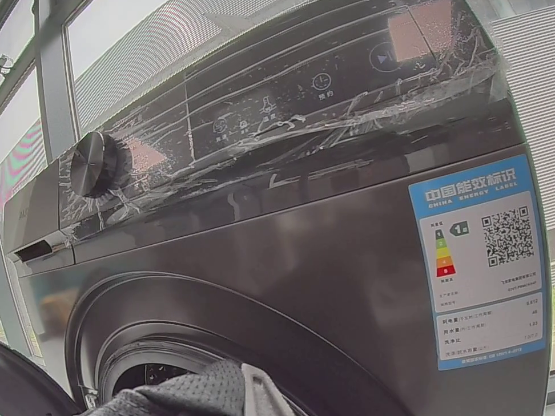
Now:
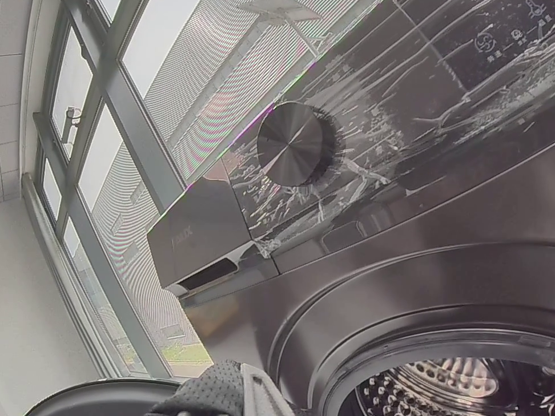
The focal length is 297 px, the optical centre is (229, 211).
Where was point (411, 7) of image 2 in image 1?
[192, 82]
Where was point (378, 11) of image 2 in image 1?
[173, 79]
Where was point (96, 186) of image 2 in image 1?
[7, 146]
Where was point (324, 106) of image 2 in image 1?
[120, 141]
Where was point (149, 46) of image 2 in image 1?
[99, 24]
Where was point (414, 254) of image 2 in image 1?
[151, 273]
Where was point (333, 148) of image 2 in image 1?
[114, 175]
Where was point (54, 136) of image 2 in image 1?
out of view
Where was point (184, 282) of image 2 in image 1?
[18, 253]
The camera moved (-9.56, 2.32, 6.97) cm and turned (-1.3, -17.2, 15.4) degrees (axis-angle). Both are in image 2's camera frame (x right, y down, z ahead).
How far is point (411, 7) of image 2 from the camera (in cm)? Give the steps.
In image 1: (192, 82)
Lens distortion: too large to triangulate
Depth by eye ≈ 13.2 cm
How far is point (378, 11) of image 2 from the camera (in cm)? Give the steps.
In image 1: (173, 79)
Lens distortion: too large to triangulate
Depth by eye ≈ 14.7 cm
